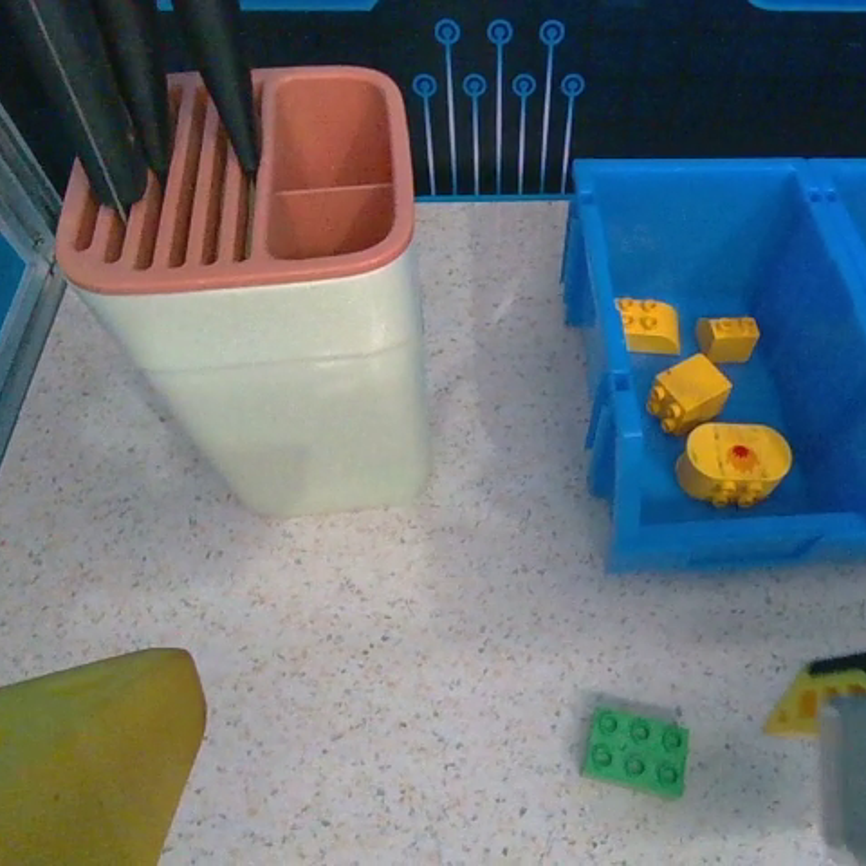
**To slide the green brick located at (637, 753) away from the centre of the photo, which side of it should you push on, right or left?**
left

**Sliding the green brick located at (637, 753) straight sideways out of the frame, which way is the longer trip, right or left?**
left

